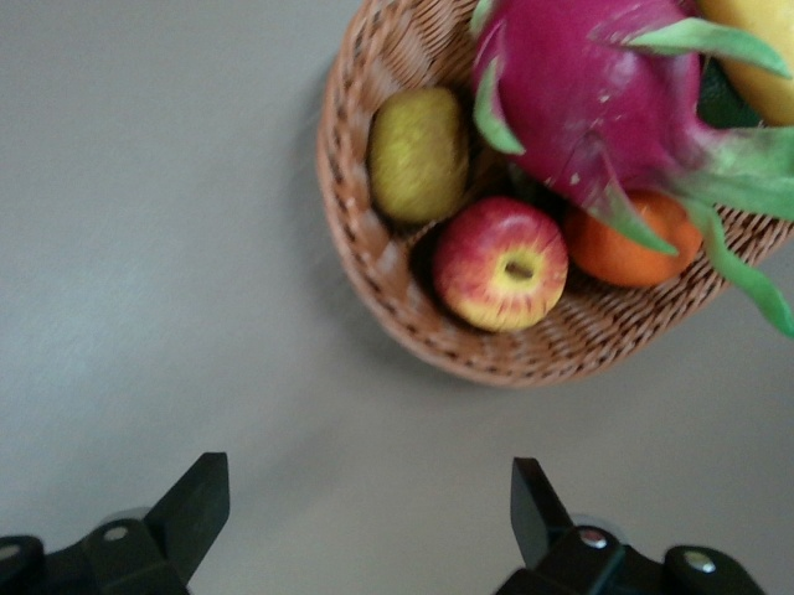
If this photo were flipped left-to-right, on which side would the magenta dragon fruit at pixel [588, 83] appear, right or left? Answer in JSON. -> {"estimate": "left"}
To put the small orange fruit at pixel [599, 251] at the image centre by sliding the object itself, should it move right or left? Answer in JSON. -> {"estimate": "left"}
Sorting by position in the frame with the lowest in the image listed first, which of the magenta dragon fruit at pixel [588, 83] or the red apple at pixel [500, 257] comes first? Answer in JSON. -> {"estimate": "the red apple"}
